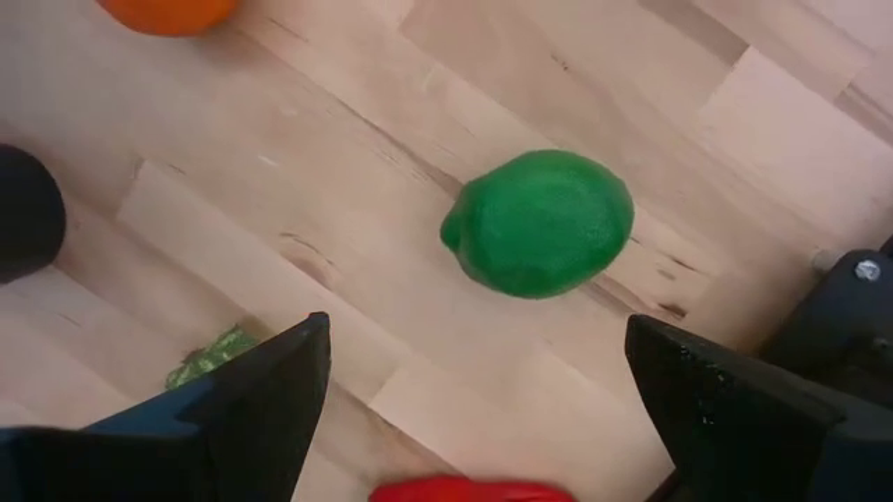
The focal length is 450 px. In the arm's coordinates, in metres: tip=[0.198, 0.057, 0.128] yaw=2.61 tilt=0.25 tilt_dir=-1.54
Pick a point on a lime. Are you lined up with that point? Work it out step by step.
Lime: at (540, 225)
Spot straight below the gripper: (495, 267)
Gap right in the image ~ 0.019 m
Gap up in the image ~ 0.018 m
Image right, in the arm's axes = (cos(yaw), sin(yaw)) = (cos(2.61), sin(2.61)) = (-0.862, 0.507)
Image up, in the arm's axes = (-sin(yaw), cos(yaw)) = (-0.507, -0.862)
Move = gap right * image right + gap up * image up = 0.019 * (-0.862, 0.507) + 0.018 * (-0.507, -0.862) = (-0.026, -0.006) m
Target = tip + move = (0.198, 0.057) + (-0.026, -0.006) = (0.172, 0.051) m
Distance to move = sqrt((-0.026)**2 + (-0.006)**2) = 0.027 m
Lined up (within 0.02 m)? 0.027 >= 0.02, so no
